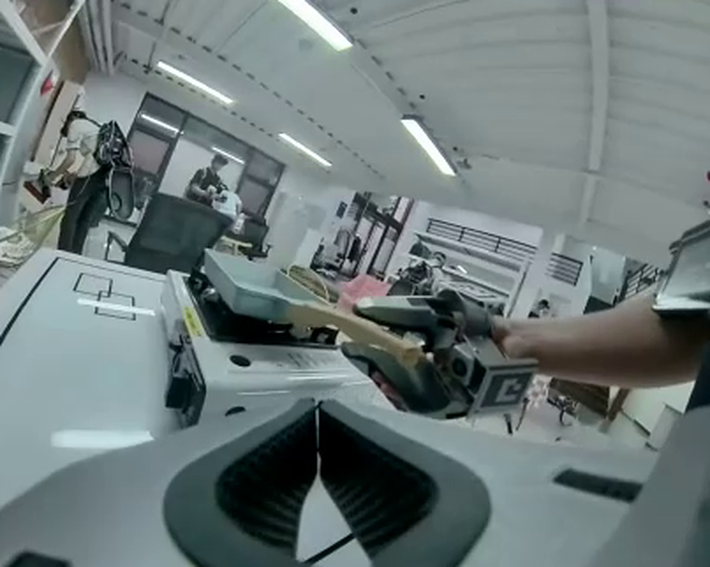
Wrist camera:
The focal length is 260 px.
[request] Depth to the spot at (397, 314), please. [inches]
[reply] 10.6 in
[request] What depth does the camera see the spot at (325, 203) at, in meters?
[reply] 4.854 m
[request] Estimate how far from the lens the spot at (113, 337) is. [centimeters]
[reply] 27.2 cm
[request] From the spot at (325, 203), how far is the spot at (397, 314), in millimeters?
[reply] 4874 mm
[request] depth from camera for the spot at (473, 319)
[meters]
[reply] 0.261 m
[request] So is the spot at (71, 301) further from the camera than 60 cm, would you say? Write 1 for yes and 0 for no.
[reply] 0
